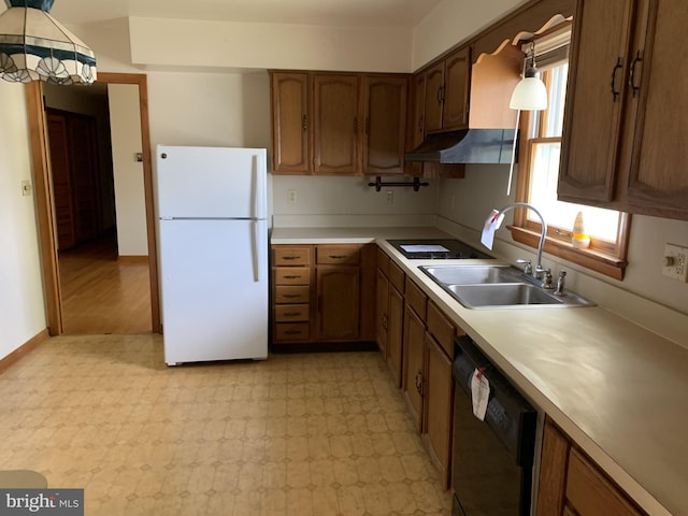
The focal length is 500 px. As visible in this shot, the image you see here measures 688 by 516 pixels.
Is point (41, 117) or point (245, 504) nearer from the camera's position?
point (245, 504)

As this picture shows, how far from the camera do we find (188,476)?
2.29 metres

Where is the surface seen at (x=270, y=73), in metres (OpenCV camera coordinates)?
(-0.53, -1.33, 3.56)

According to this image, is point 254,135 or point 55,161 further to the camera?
point 55,161

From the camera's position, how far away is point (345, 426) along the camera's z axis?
2.71m

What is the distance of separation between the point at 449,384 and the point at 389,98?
2.36 metres

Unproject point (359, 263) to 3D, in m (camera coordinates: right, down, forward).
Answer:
(0.11, 0.04, 3.57)

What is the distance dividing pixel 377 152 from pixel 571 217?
173cm

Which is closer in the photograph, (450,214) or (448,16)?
(448,16)

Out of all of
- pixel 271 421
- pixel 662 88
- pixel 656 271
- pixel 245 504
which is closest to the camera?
pixel 662 88

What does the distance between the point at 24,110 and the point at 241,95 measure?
61.5 inches

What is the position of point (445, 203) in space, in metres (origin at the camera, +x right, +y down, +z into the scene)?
(0.80, -0.43, 3.89)

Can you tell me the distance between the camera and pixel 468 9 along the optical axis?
2520 mm

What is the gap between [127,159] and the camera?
634cm

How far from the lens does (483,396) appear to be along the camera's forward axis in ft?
5.09

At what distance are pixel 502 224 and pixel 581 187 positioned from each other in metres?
1.26

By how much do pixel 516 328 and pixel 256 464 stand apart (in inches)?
56.4

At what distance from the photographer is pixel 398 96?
12.0 feet

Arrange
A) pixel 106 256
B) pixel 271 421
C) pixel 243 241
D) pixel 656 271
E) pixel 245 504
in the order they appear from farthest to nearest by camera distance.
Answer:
1. pixel 106 256
2. pixel 243 241
3. pixel 271 421
4. pixel 245 504
5. pixel 656 271

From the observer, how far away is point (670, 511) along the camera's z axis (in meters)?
0.84

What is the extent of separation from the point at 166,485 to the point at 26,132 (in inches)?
113

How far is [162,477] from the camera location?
2.27 m

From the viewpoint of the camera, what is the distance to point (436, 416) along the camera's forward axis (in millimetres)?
2211
